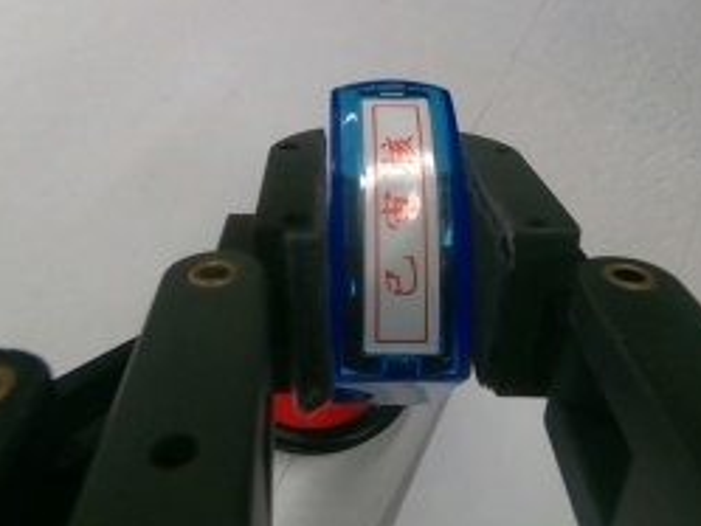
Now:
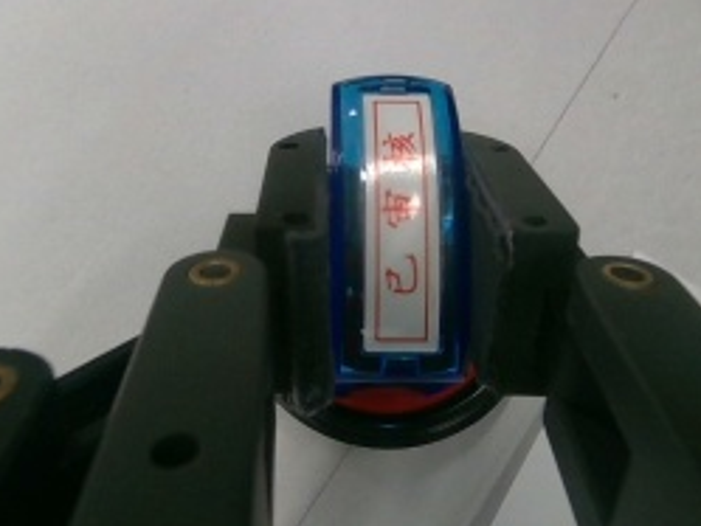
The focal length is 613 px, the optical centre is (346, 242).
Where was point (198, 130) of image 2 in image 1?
[156, 218]
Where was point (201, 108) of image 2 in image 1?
[157, 200]
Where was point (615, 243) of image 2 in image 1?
hidden
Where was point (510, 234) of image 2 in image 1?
on the gripper
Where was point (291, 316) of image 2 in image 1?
on the gripper
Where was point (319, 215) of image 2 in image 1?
on the gripper
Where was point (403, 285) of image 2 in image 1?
moved
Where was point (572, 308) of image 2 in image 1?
on the gripper
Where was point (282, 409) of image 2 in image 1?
hidden
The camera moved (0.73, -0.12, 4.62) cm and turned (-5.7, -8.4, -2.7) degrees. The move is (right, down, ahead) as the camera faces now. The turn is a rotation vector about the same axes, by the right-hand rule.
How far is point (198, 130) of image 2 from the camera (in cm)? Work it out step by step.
Match in image 1: (156, 218)
Lens distortion: small
Corrected for the turn = (156, 218) rotated by (5.7, 8.4, 2.7) degrees = (252, 152)
Shift in x = 252 - 198 = 54 px
Pixels from centre = 252 - 346 = -94 px
Depth = (focal length · move right - pixels from centre · move ahead) / shift = (613 · 0.73 - (-94) · 4.62) / 54 = (447.49 - (-434.28)) / 54 = 881.77 / 54 = 16.3 cm
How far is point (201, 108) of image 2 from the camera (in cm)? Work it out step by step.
Match in image 1: (157, 200)
Lens distortion: small
Corrected for the turn = (157, 200) rotated by (5.7, 8.4, 2.7) degrees = (254, 134)
Shift in x = 254 - 201 = 53 px
Pixels from centre = 254 - 346 = -92 px
Depth = (focal length · move right - pixels from centre · move ahead) / shift = (613 · 0.73 - (-92) · 4.62) / 53 = (447.49 - (-425.04)) / 53 = 872.53 / 53 = 16.5 cm
